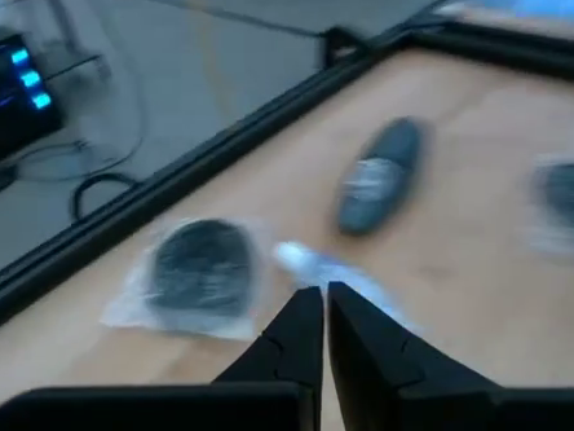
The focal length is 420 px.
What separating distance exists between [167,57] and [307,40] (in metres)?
0.938

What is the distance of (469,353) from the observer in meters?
0.238

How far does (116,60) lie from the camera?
2836 millimetres

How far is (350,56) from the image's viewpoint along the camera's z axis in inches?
19.87

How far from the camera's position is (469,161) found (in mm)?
366

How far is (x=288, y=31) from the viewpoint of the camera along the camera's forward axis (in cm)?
295.3

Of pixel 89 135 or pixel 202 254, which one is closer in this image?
pixel 202 254

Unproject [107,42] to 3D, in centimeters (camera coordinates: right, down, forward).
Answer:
(-134.5, -130.0, 313.2)

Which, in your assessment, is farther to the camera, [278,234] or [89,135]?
[89,135]

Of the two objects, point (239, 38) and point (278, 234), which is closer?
point (278, 234)

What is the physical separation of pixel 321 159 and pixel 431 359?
0.327m

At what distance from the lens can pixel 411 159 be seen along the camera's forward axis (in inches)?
12.50

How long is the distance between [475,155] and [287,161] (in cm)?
16.5

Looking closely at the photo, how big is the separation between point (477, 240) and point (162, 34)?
3318mm

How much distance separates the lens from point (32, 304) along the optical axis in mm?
291

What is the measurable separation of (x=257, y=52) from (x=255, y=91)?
1.767 feet

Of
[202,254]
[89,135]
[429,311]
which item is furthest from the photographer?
[89,135]

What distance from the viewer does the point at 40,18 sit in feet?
9.846

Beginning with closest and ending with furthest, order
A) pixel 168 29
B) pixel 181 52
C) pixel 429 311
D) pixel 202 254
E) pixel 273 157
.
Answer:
pixel 429 311 < pixel 202 254 < pixel 273 157 < pixel 181 52 < pixel 168 29

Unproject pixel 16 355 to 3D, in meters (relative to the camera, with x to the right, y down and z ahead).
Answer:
(-0.174, 0.090, 0.262)

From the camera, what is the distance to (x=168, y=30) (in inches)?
125.50

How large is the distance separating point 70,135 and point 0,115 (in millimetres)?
325

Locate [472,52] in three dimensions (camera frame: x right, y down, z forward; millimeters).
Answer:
(220, -193, 500)
